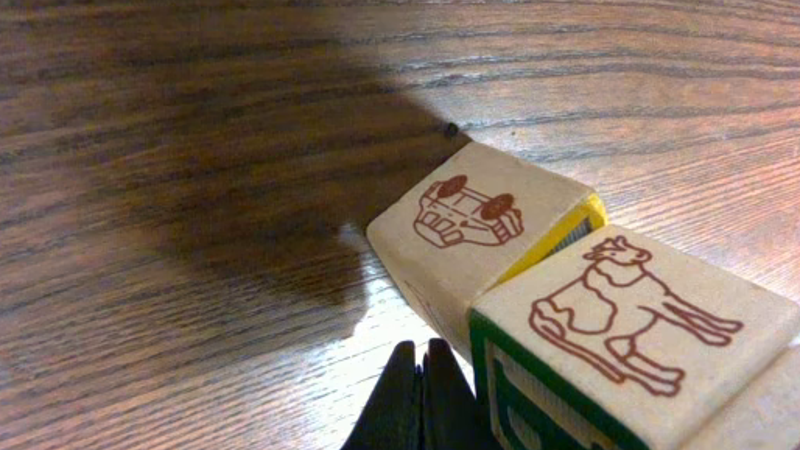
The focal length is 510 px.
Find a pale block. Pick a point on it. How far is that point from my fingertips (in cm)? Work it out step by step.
Where the fingertips would meet: pixel (421, 368), depth ≈ 9.5 cm
Pale block: pixel (623, 335), depth ≈ 6.2 cm
Ahead = object depth − fingertip depth = 6.2 − 9.5 = -3.3 cm
Right of the fingertips ≈ 2.5 cm
Down from the fingertips ≈ -1.6 cm
Distance = √(ahead² + right² + down²) = √((-3.3)² + 2.5² + (-1.6)²) = 4.4 cm
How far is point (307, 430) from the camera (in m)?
0.102
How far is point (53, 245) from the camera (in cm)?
6.7
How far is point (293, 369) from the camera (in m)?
0.095
